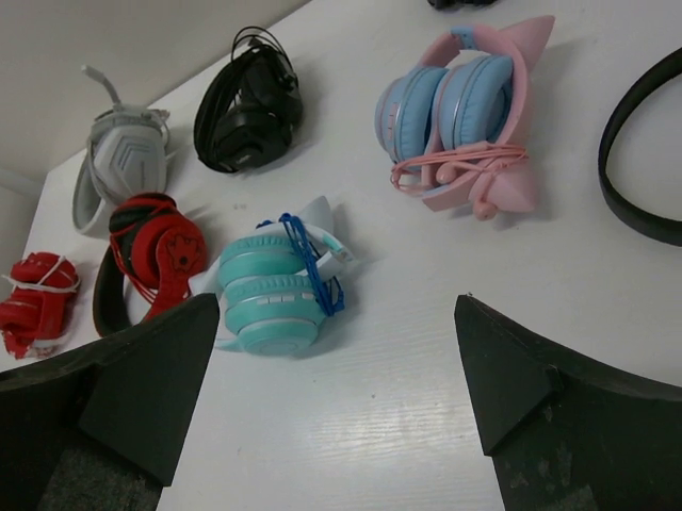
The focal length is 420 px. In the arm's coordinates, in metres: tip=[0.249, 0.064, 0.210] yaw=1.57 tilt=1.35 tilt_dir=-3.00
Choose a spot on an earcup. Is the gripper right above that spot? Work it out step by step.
Earcup: pixel (472, 98)
Spot straight below the gripper: (484, 378)
Error right in the picture: about 0.036 m (measured parallel to the ground, though from here the point appears left of the landing spot)
Error up in the picture: about 0.189 m
Picture right, in the arm's axes = (cos(yaw), sin(yaw)) = (cos(1.57), sin(1.57)) = (0.001, 1.000)
Picture up, in the arm's axes = (-sin(yaw), cos(yaw)) = (-1.000, 0.001)
Move = error right * picture right + error up * picture up = 0.036 * (0.001, 1.000) + 0.189 * (-1.000, 0.001) = (-0.189, 0.036) m
Target = tip + move = (0.249, 0.064) + (-0.189, 0.036) = (0.060, 0.100) m
Length of the move = sqrt((-0.189)^2 + 0.036^2) = 0.192 m
Lined up (within 0.02 m)? 0.192 >= 0.02, so no
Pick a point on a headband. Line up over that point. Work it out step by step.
Headband: pixel (664, 229)
Spot straight below the gripper: (484, 378)
Error right in the picture: about 0.130 m
Error up in the picture: about 0.082 m
Picture right, in the arm's axes = (cos(yaw), sin(yaw)) = (cos(1.57), sin(1.57)) = (0.001, 1.000)
Picture up, in the arm's axes = (-sin(yaw), cos(yaw)) = (-1.000, 0.001)
Move = error right * picture right + error up * picture up = 0.130 * (0.001, 1.000) + 0.082 * (-1.000, 0.001) = (-0.082, 0.130) m
Target = tip + move = (0.249, 0.064) + (-0.082, 0.130) = (0.167, 0.194) m
Length of the move = sqrt((-0.082)^2 + 0.130^2) = 0.154 m
Lined up to begin with (within 0.02 m)? 0.154 >= 0.02, so no
